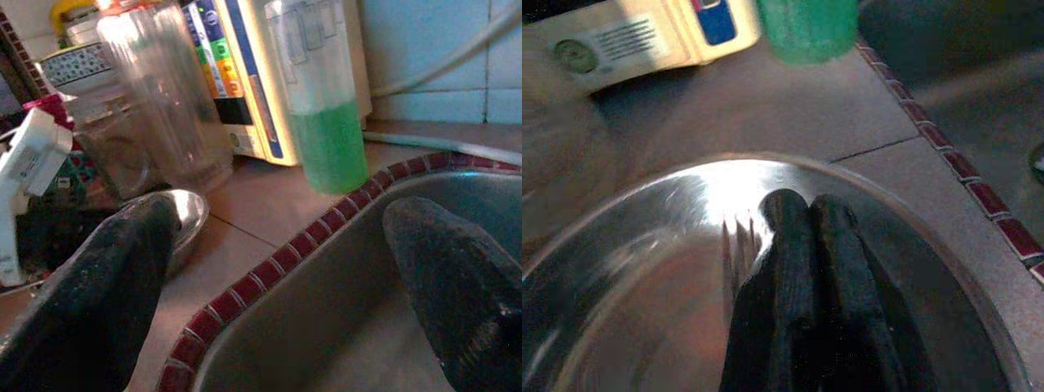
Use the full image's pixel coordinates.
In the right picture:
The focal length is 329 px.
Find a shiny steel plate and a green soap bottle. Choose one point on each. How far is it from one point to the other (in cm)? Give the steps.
Shiny steel plate: at (644, 269), depth: about 14.7 cm
Green soap bottle: at (807, 28), depth: about 19.8 cm
Difference in the image plane: about 15.5 cm
Depth difference = 19.8 - 14.7 = 5.1 cm
Total distance = sqrt(difference in the image plane^2 + depth difference^2) = sqrt(15.5^2 + 5.1^2) = 16.3 cm
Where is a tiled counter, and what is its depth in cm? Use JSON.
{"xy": [791, 105], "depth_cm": 19.6}
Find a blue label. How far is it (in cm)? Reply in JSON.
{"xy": [716, 23], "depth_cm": 18.7}
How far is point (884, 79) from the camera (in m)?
0.20
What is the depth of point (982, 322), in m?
0.10
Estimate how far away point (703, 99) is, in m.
0.21
